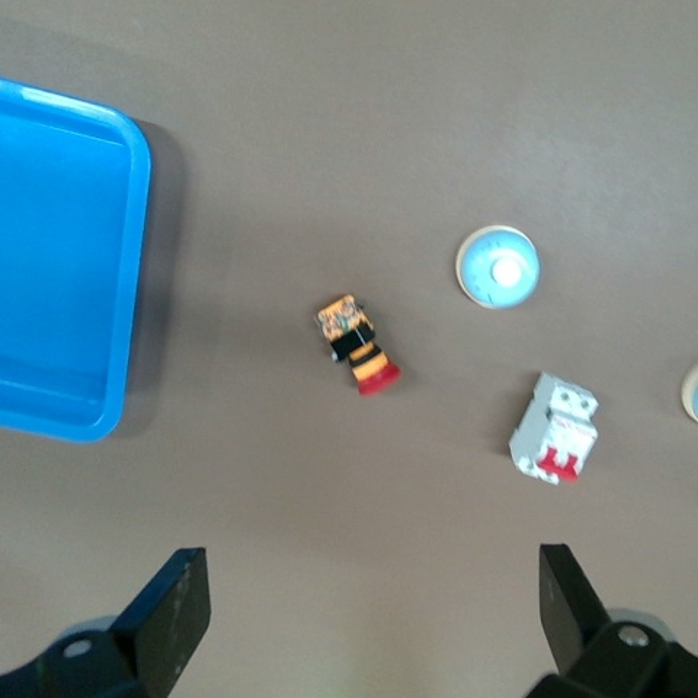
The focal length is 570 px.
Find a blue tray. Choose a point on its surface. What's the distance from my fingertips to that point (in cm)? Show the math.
Where the fingertips would meet: at (373, 556), depth ≈ 16.4 cm
Blue tray: at (47, 170), depth ≈ 42.7 cm
Forward = object depth - fingertip depth = 42.7 - 16.4 = 26.3 cm
Right of the fingertips ≈ -26.7 cm
Down from the fingertips ≈ -19.8 cm
Total distance = sqrt(forward^2 + right^2 + down^2) = sqrt(26.3^2 + (-26.7)^2 + (-19.8)^2) = 42.4 cm
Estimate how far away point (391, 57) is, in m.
0.411
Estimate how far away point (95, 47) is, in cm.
40.7
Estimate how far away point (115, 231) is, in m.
0.439
